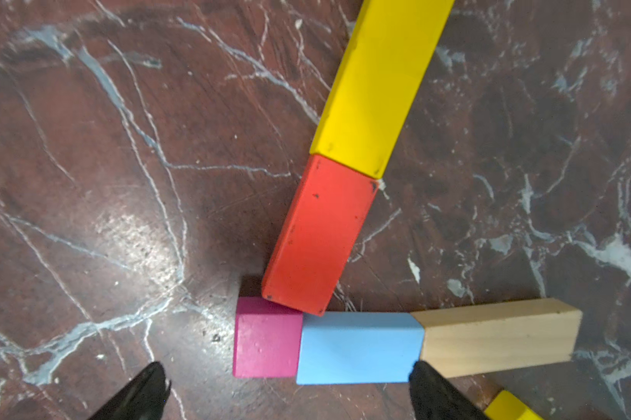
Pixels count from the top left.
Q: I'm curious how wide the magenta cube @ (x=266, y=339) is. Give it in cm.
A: 3 cm.
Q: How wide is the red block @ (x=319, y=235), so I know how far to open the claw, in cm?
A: 3 cm.
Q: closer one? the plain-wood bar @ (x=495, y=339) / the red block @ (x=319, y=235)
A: The red block.
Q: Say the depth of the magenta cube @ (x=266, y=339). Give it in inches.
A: 5 in.
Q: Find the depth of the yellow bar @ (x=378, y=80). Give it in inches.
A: 4 in.
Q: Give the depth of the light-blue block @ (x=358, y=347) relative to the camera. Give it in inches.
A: 5 in.
